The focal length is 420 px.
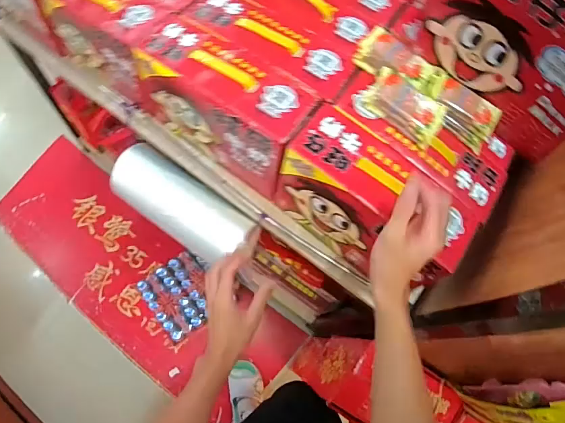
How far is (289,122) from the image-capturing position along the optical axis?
1.783 ft

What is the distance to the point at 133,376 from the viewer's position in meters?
1.15

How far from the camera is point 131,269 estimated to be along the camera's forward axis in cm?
147.1

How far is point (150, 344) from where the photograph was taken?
139.8 centimetres

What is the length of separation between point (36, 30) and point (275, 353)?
4.090 ft

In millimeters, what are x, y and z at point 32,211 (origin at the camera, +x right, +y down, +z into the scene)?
(-1027, 11, 1498)

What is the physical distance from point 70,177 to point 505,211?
1539 millimetres

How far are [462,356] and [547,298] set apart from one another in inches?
7.33

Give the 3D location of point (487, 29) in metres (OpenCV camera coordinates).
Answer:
(0.268, -0.217, 0.441)

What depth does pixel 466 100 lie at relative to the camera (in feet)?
1.76

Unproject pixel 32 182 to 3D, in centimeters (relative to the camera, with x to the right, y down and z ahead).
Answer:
(-106.5, -11.7, 154.7)

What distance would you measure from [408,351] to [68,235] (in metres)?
1.44

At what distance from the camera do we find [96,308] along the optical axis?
4.709ft

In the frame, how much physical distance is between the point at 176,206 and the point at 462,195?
500 mm

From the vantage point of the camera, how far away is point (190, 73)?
0.56m

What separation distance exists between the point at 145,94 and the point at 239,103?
0.23m

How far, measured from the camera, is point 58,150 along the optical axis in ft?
5.04

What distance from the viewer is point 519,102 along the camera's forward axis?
19.72 inches
